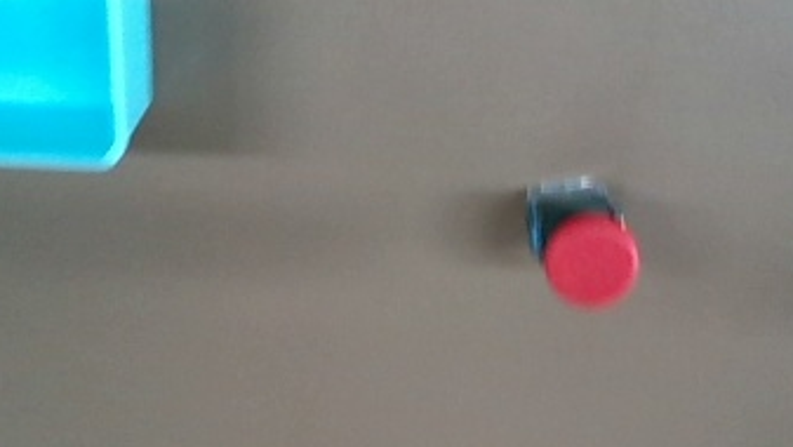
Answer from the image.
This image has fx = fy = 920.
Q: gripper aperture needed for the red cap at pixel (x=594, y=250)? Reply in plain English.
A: The red cap at pixel (x=594, y=250) is roughly 1.5 inches across.
